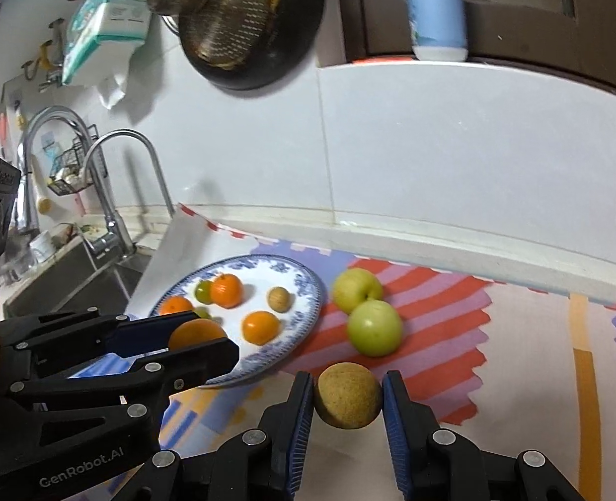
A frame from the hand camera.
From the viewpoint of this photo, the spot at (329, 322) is 306 mm away.
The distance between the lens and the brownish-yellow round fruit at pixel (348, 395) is 99 mm.
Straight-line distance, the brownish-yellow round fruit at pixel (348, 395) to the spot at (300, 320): 205 mm.
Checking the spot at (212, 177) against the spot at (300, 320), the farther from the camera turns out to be the spot at (212, 177).
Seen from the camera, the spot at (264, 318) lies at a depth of 287 mm.
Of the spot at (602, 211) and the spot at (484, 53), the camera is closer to the spot at (602, 211).
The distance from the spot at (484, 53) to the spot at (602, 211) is 218 mm.
